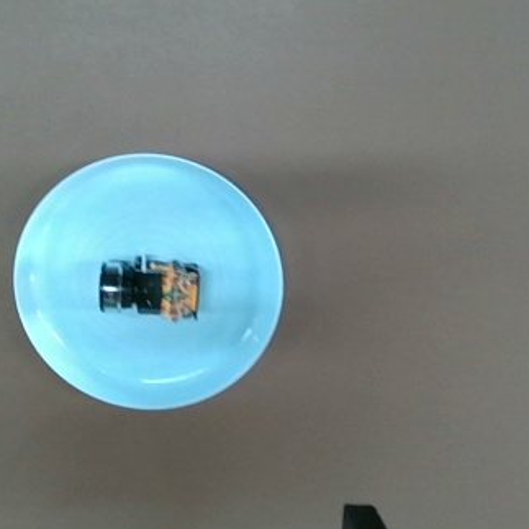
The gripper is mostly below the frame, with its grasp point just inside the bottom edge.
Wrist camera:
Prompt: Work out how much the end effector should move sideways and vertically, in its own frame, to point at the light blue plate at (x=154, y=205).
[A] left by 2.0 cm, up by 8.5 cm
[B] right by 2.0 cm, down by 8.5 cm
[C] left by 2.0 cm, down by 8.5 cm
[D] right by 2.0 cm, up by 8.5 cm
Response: A

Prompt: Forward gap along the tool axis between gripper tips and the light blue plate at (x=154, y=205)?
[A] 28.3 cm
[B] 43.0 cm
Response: A

